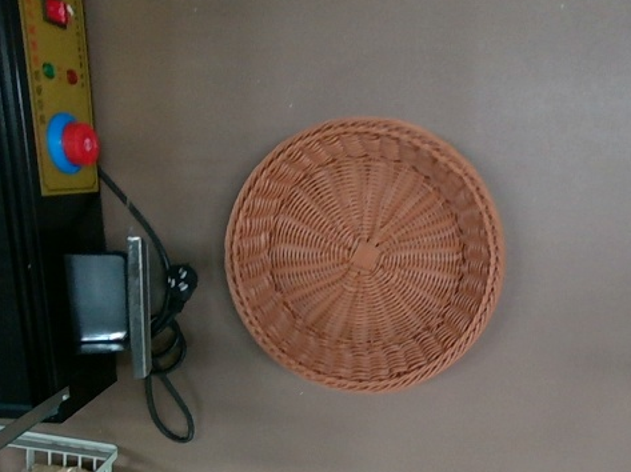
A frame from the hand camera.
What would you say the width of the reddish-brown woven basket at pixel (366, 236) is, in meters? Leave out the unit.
0.289
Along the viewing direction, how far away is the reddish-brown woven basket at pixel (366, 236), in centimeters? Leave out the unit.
57.5
